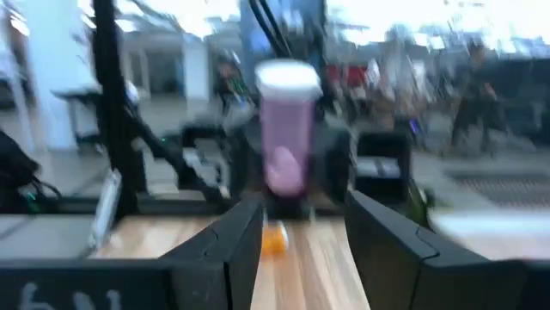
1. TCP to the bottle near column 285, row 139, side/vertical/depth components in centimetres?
1 cm to the left, 2 cm up and 3 cm forward to reach the bottle near column 285, row 139.
